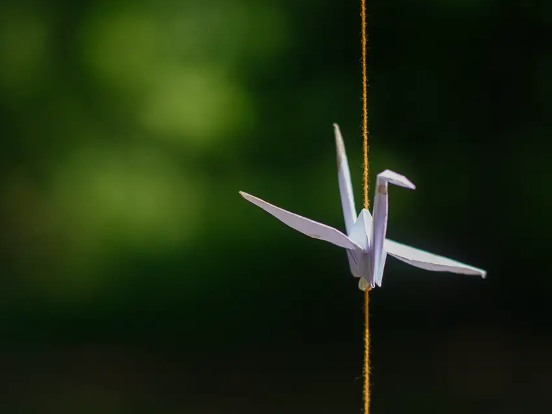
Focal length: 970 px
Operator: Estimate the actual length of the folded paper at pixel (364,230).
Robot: close to 8.0 centimeters
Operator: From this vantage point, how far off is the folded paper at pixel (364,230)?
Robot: Somewhere near 30.4 centimeters.
